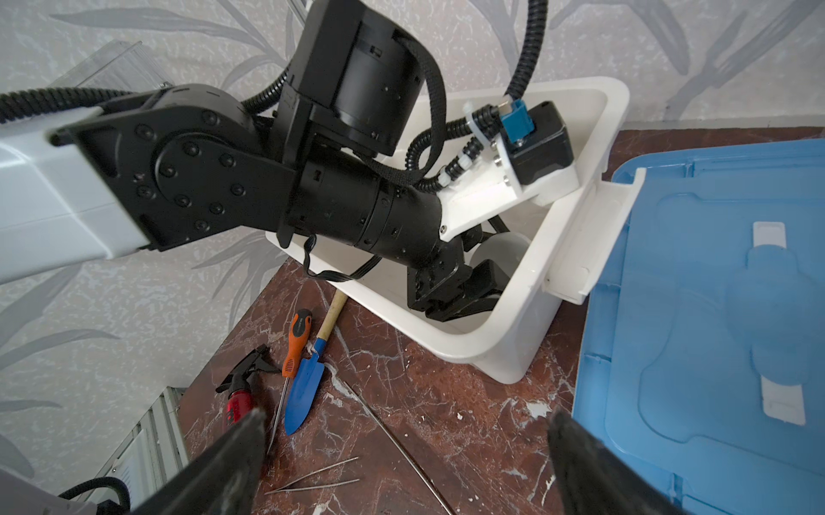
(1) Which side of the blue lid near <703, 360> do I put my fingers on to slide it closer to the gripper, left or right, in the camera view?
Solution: Right.
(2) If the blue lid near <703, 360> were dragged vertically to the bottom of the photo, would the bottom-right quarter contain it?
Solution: Yes.
